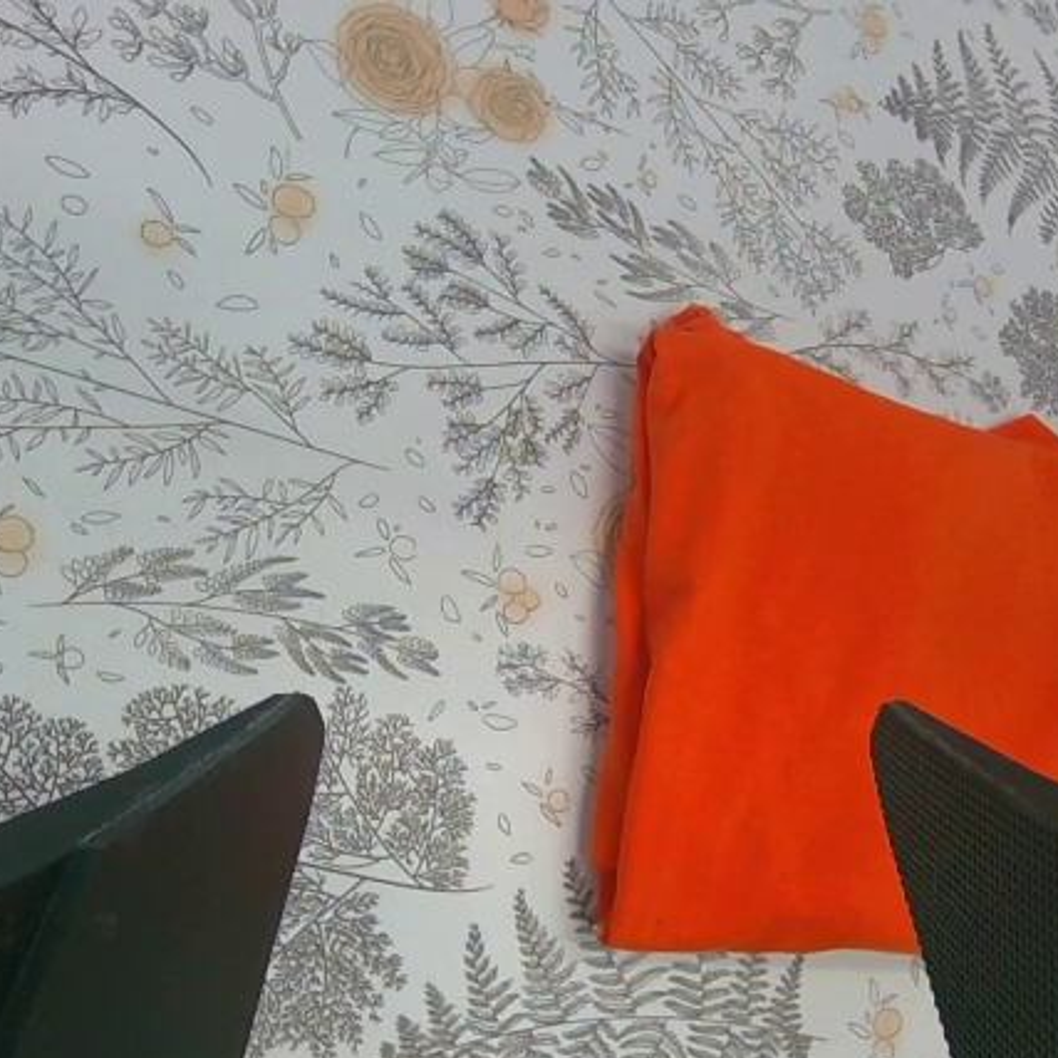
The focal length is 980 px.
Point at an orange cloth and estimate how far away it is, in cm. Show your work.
Position in the image: (841, 551)
Edge pixels: (849, 945), (891, 401)
Apparent size = √((891 − 849)² + (945 − 401)²) = 546 px
Real size ≈ 19.2 cm
Depth = focal length × real size ÷ apparent size = 980 × 19.2 ÷ 546 = 34.5 cm
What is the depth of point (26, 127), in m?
0.273
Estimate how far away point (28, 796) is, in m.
0.253
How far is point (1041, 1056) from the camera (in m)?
0.091
